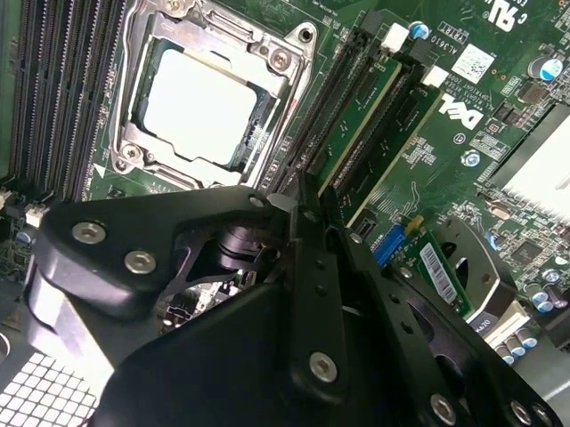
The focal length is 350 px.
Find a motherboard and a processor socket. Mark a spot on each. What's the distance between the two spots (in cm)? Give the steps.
Motherboard: pixel (424, 107), depth: about 12.7 cm
Processor socket: pixel (215, 86), depth: about 14.9 cm
Gap across the image: about 8.2 cm
Depth gap = 14.9 - 12.7 = 2.2 cm
Straight-line distance = sqrt(gap across the image^2 + depth gap^2) = sqrt(8.2^2 + 2.2^2) = 8.5 cm
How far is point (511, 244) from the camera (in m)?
0.18
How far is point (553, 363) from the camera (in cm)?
20.3
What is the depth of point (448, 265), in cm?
13.7
